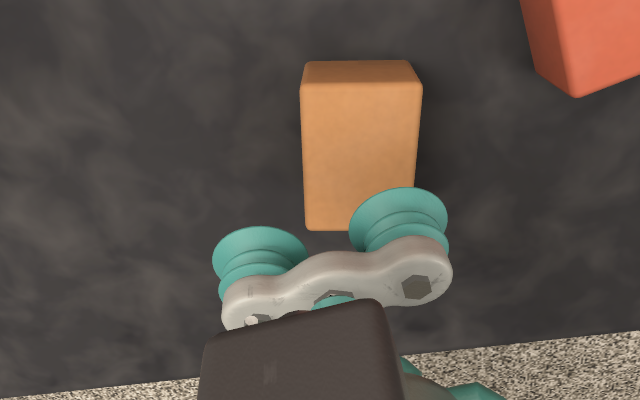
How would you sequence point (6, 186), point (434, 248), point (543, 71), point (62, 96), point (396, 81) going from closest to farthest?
point (434, 248)
point (396, 81)
point (543, 71)
point (62, 96)
point (6, 186)

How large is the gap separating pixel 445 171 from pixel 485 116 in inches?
1.64

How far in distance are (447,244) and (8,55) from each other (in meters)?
0.270

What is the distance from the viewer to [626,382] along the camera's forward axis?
5.050 ft

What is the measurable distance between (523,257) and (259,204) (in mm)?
191

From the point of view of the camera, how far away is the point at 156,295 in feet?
1.162

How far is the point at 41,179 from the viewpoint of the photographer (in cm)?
30.5

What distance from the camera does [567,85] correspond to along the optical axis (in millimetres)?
218

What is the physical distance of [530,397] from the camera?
1591 millimetres

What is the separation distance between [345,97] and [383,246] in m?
0.107

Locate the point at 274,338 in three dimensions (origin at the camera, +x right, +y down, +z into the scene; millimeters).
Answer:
(-7, 22, 74)

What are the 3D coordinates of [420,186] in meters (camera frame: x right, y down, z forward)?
(0.066, -0.009, 0.300)

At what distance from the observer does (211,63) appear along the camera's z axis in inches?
10.36

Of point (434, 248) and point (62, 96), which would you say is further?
point (62, 96)

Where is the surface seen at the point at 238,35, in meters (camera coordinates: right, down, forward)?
(-0.046, -0.092, 0.255)

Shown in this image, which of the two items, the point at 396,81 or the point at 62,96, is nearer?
the point at 396,81

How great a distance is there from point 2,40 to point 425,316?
1.099 ft

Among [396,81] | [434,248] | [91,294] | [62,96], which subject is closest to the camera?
[434,248]

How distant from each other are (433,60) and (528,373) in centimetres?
156.6

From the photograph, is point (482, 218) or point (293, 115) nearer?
point (293, 115)

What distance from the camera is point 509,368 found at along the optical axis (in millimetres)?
1519

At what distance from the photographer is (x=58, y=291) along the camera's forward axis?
355mm

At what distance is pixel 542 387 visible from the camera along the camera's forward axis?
156.3 centimetres
